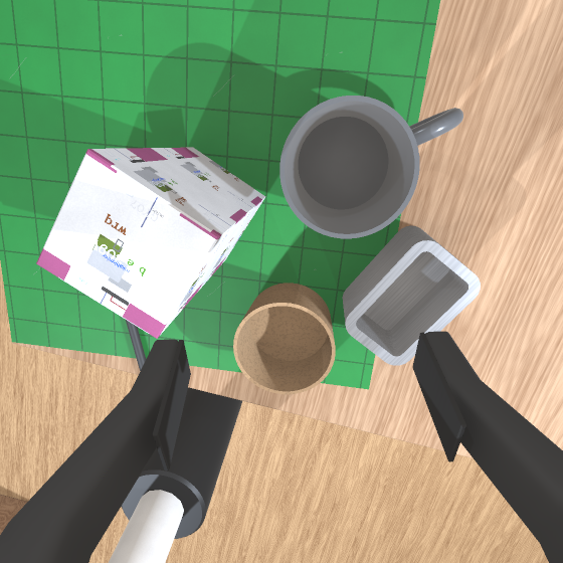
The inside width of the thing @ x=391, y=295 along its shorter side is 0.04 m.
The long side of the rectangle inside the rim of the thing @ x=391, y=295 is 0.07 m.
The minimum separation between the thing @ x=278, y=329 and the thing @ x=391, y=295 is 0.01 m.
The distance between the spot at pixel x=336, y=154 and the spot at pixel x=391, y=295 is 0.12 m.
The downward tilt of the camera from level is 71 deg.
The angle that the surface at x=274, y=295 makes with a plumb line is 3 deg.
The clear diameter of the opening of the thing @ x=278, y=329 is 0.07 m.
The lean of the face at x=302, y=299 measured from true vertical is 3 deg.
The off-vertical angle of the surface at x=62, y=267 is 90 deg.
